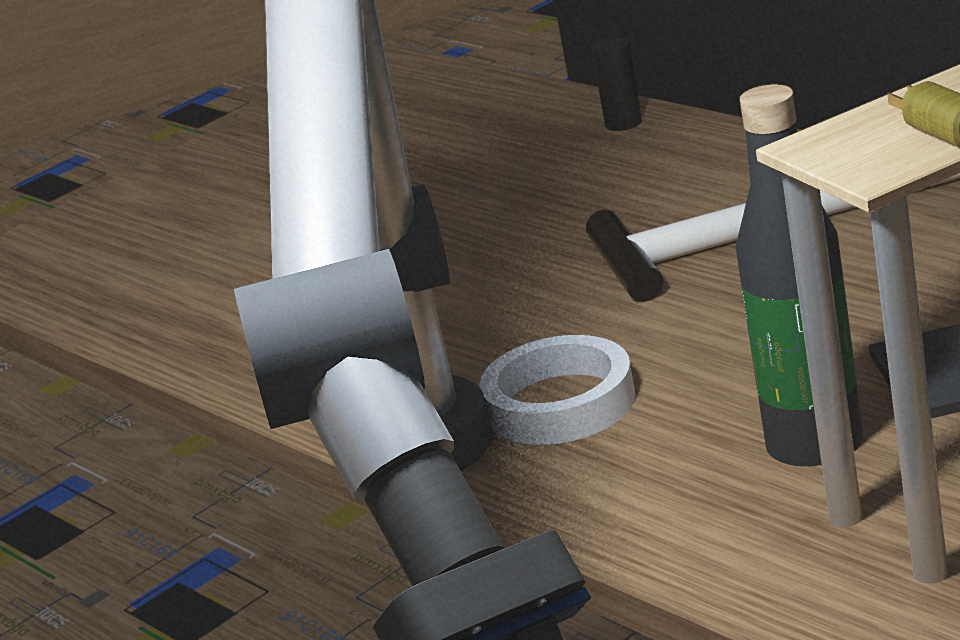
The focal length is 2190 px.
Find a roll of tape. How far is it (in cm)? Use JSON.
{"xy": [563, 413], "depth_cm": 138.9}
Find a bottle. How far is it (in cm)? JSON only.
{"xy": [780, 293], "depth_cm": 126.7}
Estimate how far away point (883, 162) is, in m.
1.11
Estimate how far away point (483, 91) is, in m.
1.96
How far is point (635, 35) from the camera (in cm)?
221.4
